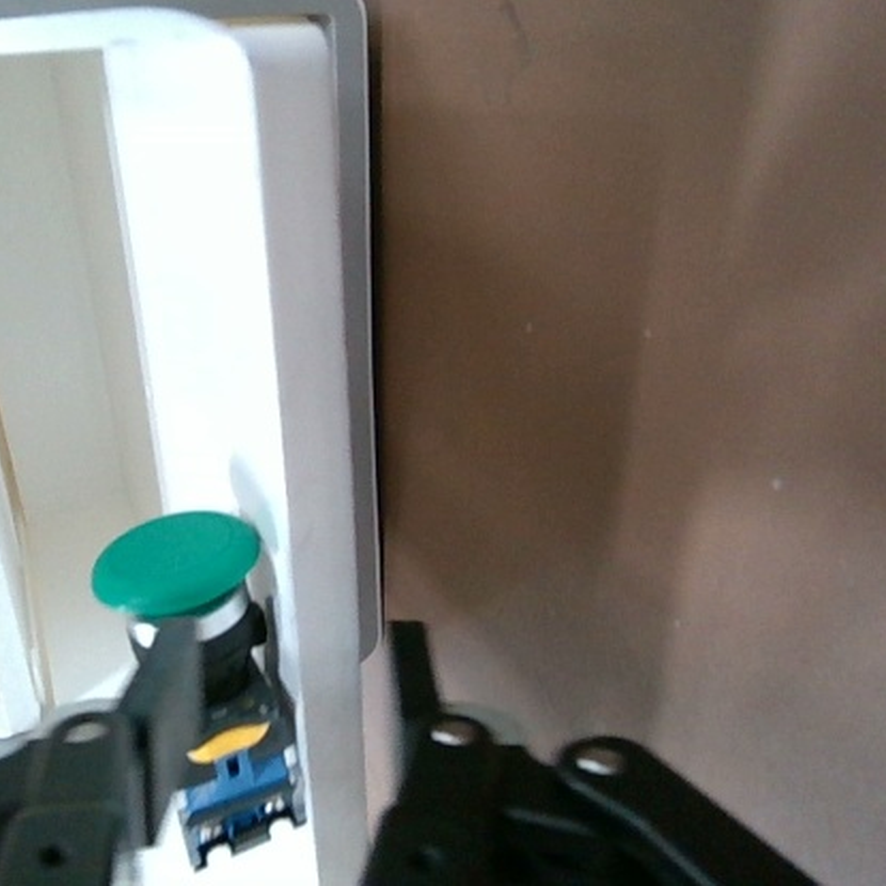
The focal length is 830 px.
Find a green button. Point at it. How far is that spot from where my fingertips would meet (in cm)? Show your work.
Where the fingertips would meet: pixel (287, 695), depth ≈ 16.4 cm
Green button: pixel (178, 564), depth ≈ 19.1 cm
Forward = object depth − fingertip depth = 19.1 − 16.4 = 2.7 cm
Right of the fingertips ≈ -2.7 cm
Down from the fingertips ≈ -2.0 cm
Straight-line distance = √(forward² + right² + down²) = √(2.7² + (-2.7)² + (-2.0)²) = 4.3 cm
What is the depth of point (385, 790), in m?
0.319
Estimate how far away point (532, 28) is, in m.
0.196
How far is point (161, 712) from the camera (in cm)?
13.5
